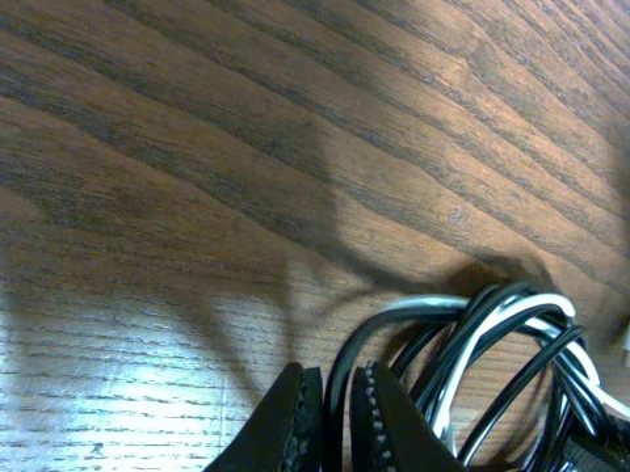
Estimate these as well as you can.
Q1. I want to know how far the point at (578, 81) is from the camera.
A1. 14 cm

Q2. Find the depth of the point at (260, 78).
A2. 10 cm

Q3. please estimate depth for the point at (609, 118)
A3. 15 cm

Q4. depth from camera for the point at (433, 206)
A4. 13 cm

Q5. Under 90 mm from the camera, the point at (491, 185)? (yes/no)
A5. no

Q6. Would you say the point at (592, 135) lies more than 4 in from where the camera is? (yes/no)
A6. yes

